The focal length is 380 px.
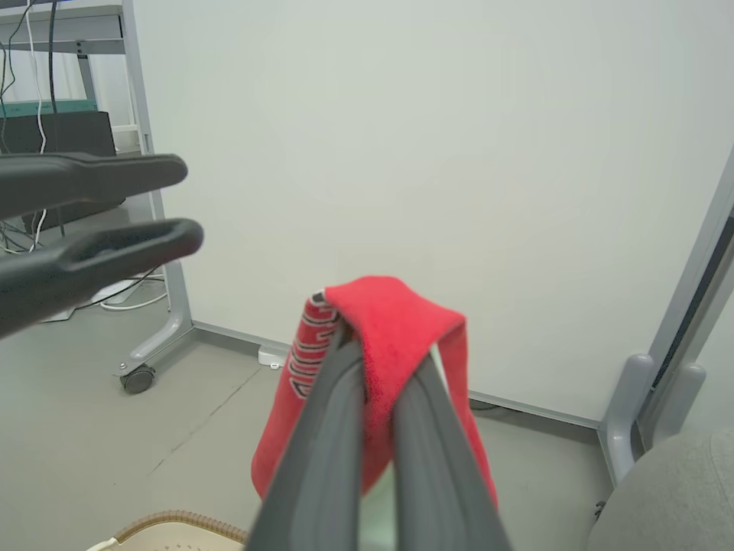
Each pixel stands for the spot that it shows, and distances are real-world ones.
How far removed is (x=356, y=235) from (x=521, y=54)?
377 mm

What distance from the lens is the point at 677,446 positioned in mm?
359

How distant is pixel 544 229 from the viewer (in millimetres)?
573

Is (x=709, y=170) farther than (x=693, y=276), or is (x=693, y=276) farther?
(x=693, y=276)

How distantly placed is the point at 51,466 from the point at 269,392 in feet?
1.280

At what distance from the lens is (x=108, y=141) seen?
5.827ft

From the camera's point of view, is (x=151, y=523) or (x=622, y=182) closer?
(x=151, y=523)

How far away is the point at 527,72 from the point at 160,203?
744 millimetres

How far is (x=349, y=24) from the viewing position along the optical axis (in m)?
0.549

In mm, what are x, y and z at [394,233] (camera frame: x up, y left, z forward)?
(75, -47, 660)

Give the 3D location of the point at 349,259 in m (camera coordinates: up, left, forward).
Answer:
(0.030, 0.034, 0.712)

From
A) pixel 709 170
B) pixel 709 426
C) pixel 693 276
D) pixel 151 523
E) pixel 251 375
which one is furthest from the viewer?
pixel 251 375

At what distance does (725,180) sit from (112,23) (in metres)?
1.237

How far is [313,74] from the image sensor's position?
0.596 metres

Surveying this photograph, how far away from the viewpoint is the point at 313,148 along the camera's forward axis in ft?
2.123

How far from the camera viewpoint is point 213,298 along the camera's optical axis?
2.869ft

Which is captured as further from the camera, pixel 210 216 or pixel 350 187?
pixel 210 216

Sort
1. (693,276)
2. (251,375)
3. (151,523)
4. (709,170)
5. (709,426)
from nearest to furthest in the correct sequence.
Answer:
(151,523), (709,170), (693,276), (709,426), (251,375)

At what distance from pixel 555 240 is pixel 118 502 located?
810 millimetres

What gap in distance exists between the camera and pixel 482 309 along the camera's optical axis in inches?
26.10

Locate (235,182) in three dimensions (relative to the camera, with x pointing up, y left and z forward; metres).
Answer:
(0.179, 0.253, 0.727)

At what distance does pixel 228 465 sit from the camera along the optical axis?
663 millimetres

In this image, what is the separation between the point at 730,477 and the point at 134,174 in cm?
46.7
